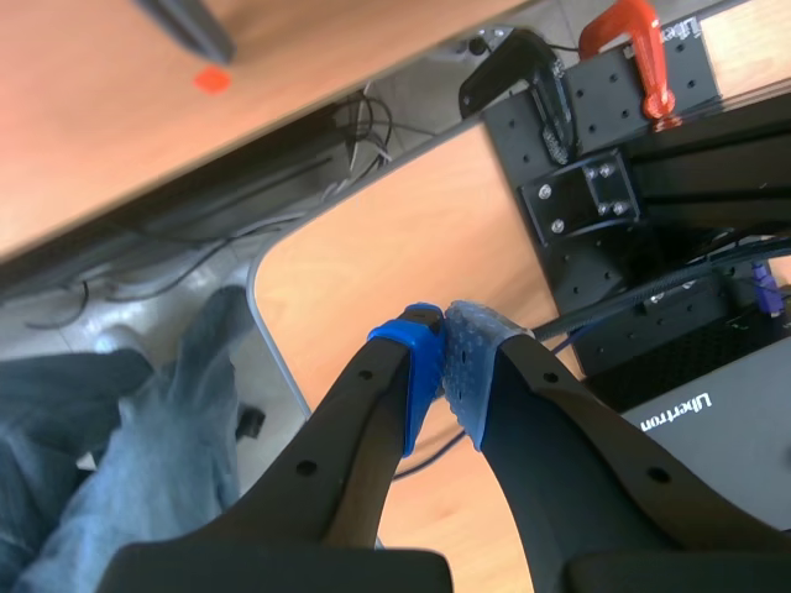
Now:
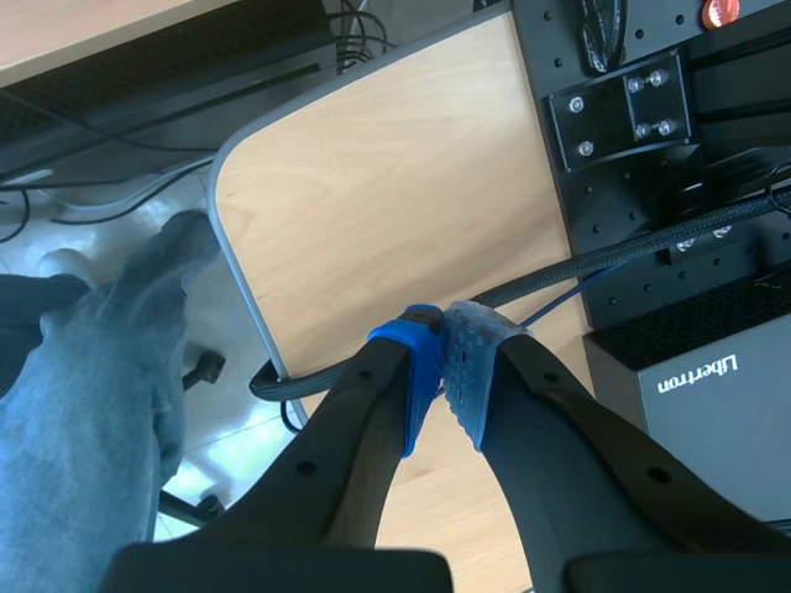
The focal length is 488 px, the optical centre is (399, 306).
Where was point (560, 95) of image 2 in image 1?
[531, 185]
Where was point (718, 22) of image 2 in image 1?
[657, 114]
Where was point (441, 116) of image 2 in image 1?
[434, 211]
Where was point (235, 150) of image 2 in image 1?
[268, 254]
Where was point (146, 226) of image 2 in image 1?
[189, 298]
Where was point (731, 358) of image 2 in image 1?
[704, 396]
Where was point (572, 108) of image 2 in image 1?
[542, 195]
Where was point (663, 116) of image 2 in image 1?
[617, 198]
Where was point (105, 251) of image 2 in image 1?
[154, 324]
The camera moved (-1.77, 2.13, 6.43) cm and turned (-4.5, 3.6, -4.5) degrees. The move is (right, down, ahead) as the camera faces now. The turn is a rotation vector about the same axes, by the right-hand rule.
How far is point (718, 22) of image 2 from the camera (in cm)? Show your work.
Same point in image 1: (657, 114)
Lens distortion: small
Corrected for the turn = (657, 114) rotated by (4.5, -3.6, 4.5) degrees = (642, 95)
Shift in x = 642 - 718 = -76 px
Pixels from centre = 642 - 399 = 243 px
Depth = (focal length * move right - pixels from centre * move ahead) / shift = (488 * (-1.77) - 243 * 6.43) / (-76) = (-863.76 - 1562.49) / (-76) = -2426.25 / (-76) = 31.9 cm
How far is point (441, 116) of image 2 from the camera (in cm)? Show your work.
Same point in image 1: (434, 211)
Lens distortion: small
Corrected for the turn = (434, 211) rotated by (4.5, -3.6, 4.5) degrees = (413, 173)
Shift in y = 173 - 116 = 57 px
Pixels from centre = 173 - 306 = -133 px
Depth = (focal length * move down - pixels from centre * move ahead) / shift = (488 * 2.13 - (-133) * 6.43) / 57 = (1039.44 - (-855.19)) / 57 = 1894.63 / 57 = 33.2 cm
